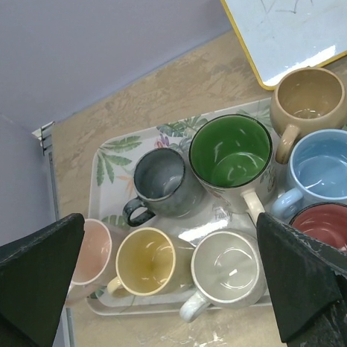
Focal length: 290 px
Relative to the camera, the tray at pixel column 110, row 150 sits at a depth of fifty-six centimetres.
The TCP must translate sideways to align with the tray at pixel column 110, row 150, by fourteen centimetres to the left.
